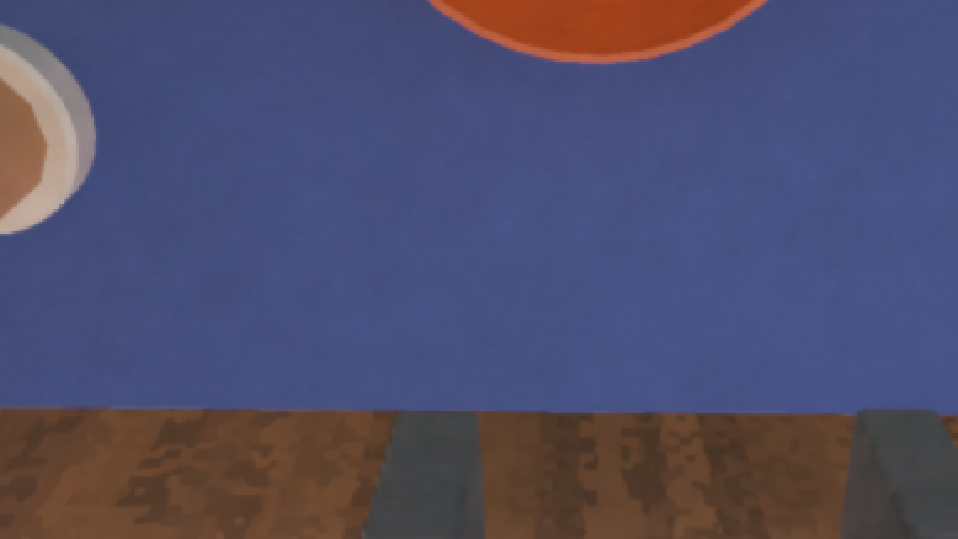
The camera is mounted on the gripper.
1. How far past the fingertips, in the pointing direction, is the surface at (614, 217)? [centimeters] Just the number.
30.3
